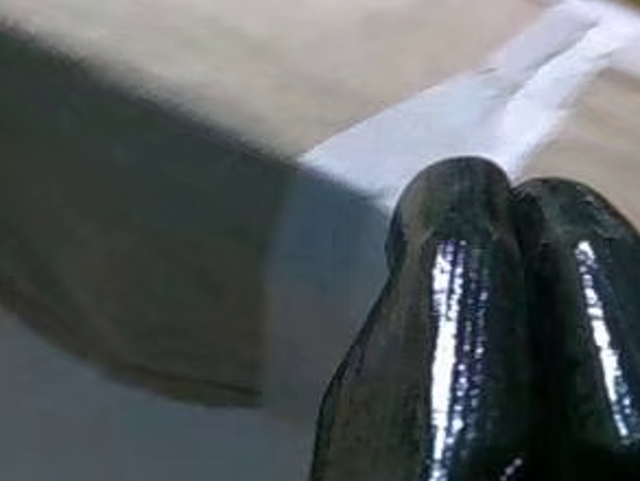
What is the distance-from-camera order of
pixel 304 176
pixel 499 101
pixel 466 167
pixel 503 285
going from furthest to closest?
pixel 499 101 > pixel 304 176 > pixel 466 167 > pixel 503 285

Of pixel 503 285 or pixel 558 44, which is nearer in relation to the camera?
pixel 503 285

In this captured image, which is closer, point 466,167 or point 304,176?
point 466,167

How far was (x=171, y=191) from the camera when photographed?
0.754ft

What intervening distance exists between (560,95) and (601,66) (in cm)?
5.2

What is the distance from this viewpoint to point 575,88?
33.8cm

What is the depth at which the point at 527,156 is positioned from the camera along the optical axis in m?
0.260

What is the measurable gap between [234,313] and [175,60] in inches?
2.87

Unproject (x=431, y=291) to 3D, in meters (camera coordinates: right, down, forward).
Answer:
(0.009, 0.004, 0.068)

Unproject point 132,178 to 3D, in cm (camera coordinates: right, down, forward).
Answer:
(-4.8, -1.6, 23.5)

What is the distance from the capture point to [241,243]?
22.5cm

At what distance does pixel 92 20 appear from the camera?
0.258m

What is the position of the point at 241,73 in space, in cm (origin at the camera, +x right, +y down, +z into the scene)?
(-2.2, -4.8, 25.6)

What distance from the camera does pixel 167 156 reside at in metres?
0.227

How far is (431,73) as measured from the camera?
1.003 feet

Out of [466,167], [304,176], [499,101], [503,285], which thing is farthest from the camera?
[499,101]

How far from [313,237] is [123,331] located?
0.232 ft

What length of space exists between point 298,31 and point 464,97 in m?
0.061

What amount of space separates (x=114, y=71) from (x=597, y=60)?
0.747ft

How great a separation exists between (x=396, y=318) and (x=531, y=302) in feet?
0.036

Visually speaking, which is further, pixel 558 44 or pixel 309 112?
pixel 558 44

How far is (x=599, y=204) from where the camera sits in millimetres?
83

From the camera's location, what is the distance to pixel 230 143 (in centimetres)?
21.8
